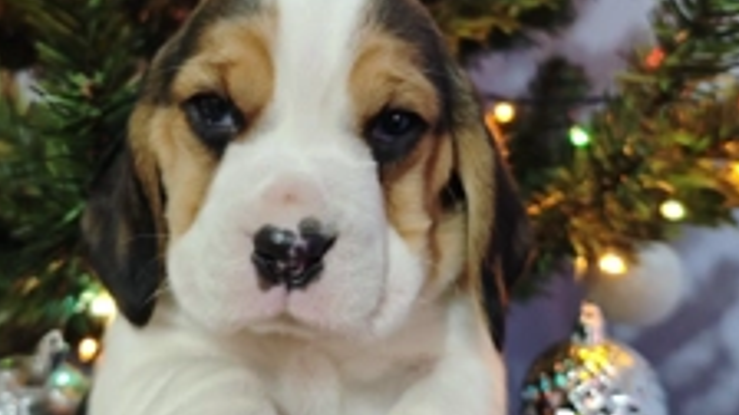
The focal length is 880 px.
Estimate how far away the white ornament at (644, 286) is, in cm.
62.0
